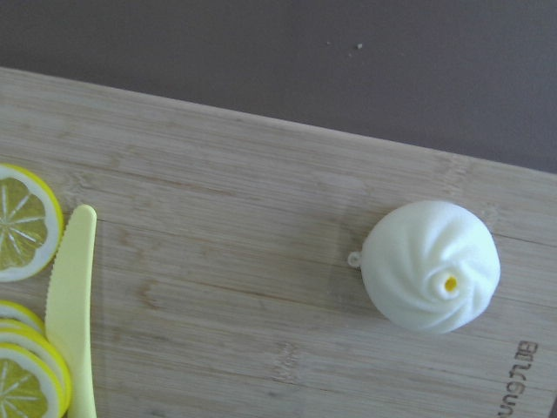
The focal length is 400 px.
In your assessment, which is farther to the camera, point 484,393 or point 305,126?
point 484,393

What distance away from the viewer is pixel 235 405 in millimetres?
214

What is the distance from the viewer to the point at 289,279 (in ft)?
0.665

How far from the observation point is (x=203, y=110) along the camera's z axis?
0.189m

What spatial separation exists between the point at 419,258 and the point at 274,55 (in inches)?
4.61

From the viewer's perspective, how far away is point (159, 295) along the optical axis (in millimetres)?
204

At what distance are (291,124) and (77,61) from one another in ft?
0.359

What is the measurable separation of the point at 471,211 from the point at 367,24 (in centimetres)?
10.3

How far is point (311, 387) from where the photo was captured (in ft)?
0.697

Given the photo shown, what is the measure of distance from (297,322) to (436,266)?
0.078 metres

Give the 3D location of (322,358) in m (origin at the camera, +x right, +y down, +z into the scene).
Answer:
(0.023, 0.076, 0.210)

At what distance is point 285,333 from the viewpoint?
0.207m

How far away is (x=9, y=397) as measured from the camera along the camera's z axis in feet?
0.639

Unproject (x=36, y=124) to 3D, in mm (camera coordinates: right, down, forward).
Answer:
(-114, -41, 189)

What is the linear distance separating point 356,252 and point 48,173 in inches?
5.97

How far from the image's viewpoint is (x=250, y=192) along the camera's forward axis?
0.641 feet

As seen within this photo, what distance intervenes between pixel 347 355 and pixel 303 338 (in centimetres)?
2.5

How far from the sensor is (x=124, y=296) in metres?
0.205

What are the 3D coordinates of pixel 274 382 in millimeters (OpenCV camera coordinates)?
(-2, 90, 212)
